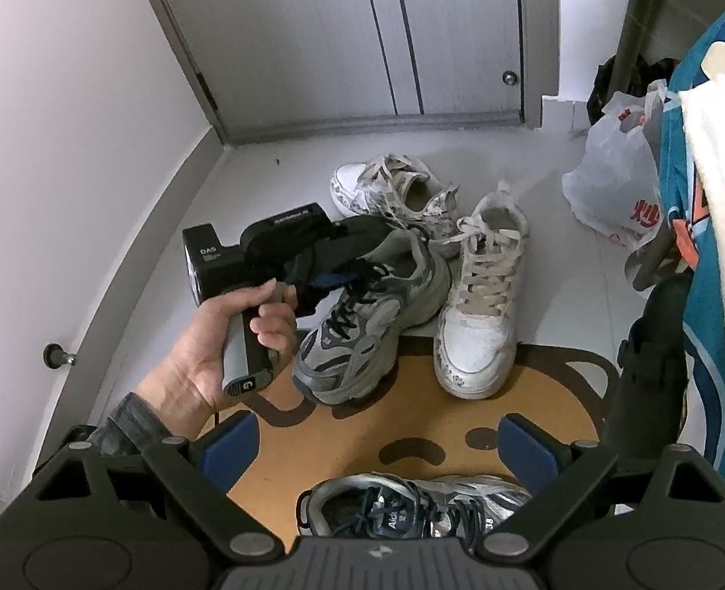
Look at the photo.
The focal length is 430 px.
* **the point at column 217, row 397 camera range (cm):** 34
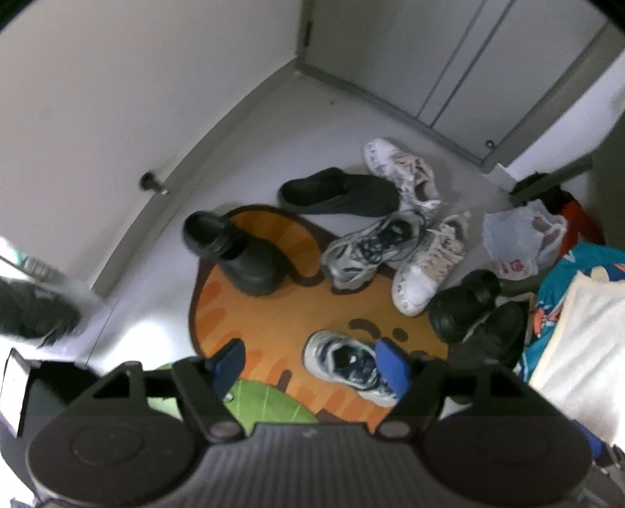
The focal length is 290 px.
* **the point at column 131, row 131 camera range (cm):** 42
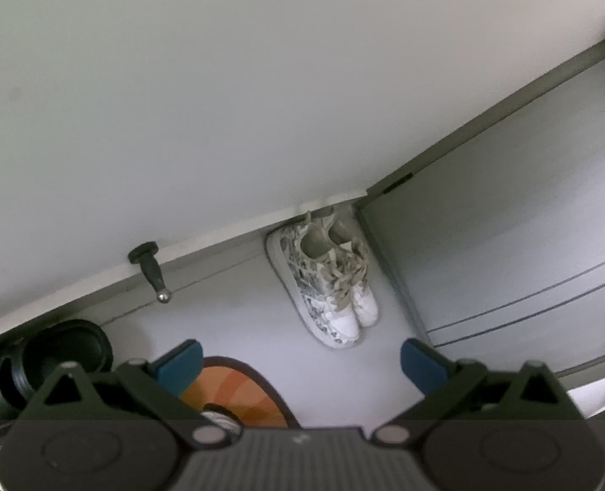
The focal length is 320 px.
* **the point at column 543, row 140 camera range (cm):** 54
